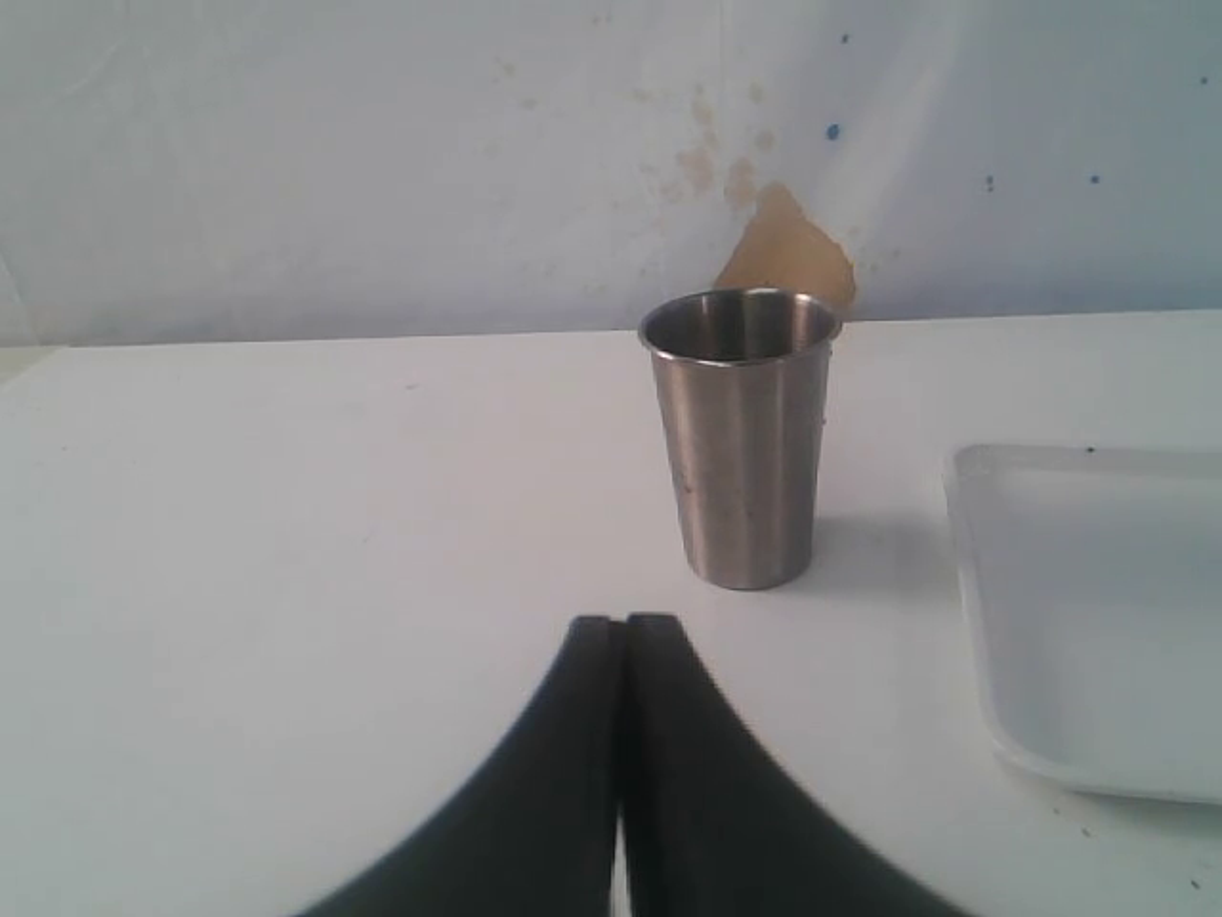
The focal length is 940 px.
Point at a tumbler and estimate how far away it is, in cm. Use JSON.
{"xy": [741, 440], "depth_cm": 39.3}
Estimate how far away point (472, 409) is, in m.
0.648
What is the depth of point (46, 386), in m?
0.747
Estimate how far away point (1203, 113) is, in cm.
65.4
